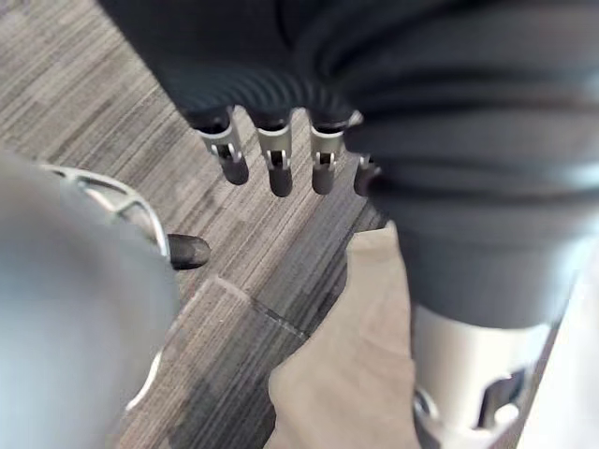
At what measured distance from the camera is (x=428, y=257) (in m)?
0.057

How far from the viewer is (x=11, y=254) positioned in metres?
0.132

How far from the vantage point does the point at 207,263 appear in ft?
1.775

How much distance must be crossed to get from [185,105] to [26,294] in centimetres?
11.8

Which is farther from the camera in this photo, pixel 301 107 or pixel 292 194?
pixel 292 194

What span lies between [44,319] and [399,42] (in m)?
0.174

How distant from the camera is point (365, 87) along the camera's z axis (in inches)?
2.12

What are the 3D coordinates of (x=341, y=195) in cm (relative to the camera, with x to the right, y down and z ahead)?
(7.8, -8.9, 65.3)

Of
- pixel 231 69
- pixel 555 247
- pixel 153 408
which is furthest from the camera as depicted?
pixel 153 408

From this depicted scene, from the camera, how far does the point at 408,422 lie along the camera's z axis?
260mm

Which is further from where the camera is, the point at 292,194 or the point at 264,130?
the point at 292,194

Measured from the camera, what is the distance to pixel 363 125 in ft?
0.194

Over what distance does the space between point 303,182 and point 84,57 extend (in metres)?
0.443

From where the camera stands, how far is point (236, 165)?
15.5 cm

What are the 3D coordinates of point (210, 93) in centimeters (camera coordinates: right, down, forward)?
(-2.8, -4.0, 8.1)

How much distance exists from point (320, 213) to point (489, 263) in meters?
0.583

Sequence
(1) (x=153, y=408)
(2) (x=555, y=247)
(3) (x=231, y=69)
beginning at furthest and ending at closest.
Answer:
(1) (x=153, y=408)
(3) (x=231, y=69)
(2) (x=555, y=247)

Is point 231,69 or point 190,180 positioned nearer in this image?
point 231,69

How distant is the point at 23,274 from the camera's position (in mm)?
131

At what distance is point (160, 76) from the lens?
0.255 feet

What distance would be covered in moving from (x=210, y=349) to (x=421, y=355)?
547 millimetres

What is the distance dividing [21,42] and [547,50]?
2.337 feet

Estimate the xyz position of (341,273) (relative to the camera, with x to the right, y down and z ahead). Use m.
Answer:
(0.077, 0.091, 0.647)
